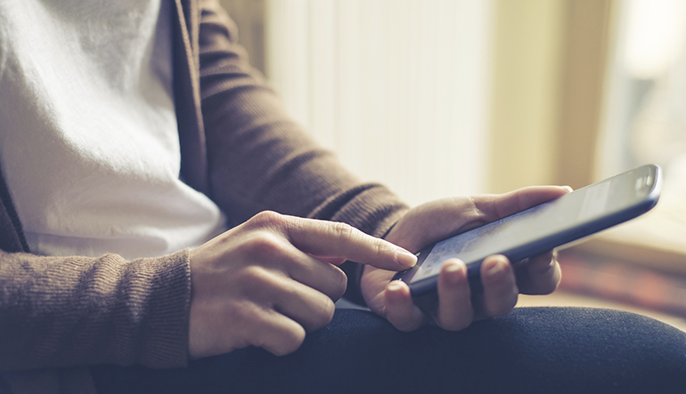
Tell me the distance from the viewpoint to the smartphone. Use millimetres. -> About 274 mm.
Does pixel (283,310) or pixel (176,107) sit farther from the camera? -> Pixel (176,107).
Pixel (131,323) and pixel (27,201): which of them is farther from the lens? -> Pixel (27,201).
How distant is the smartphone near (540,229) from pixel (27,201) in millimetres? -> About 257 mm.
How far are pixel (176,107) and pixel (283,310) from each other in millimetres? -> About 184 mm.
